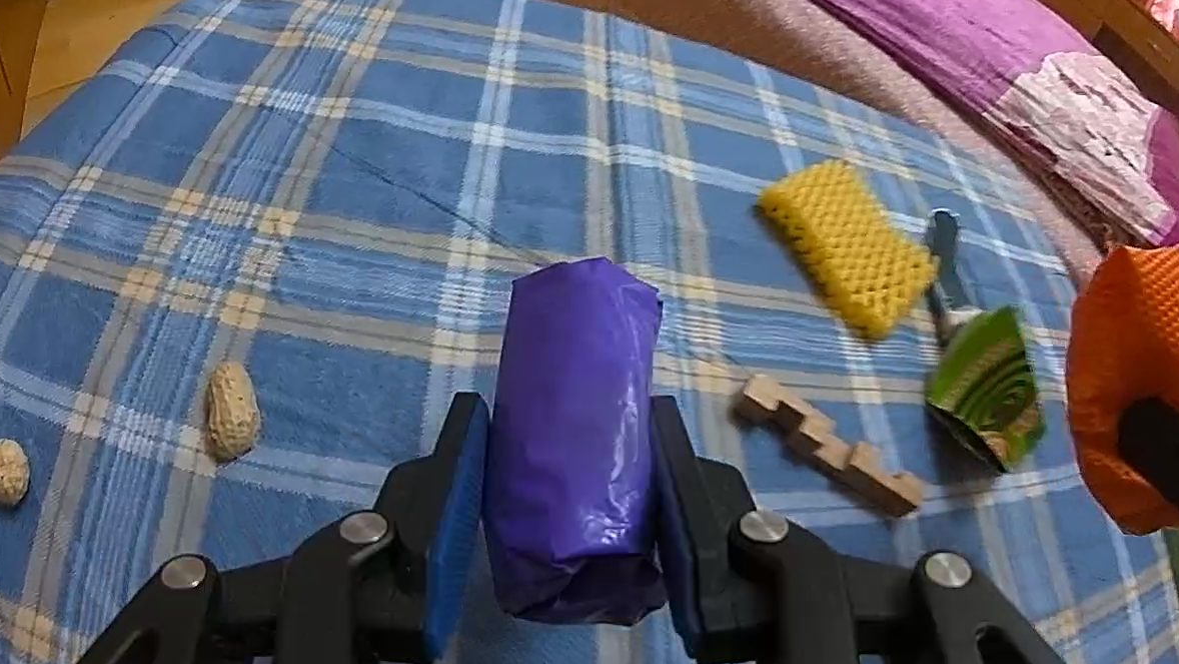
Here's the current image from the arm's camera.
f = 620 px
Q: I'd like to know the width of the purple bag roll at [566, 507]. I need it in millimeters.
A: The purple bag roll at [566, 507] is roughly 29mm across.
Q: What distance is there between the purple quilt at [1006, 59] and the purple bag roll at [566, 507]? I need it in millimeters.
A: Between the purple quilt at [1006, 59] and the purple bag roll at [566, 507], the distance is 897mm.
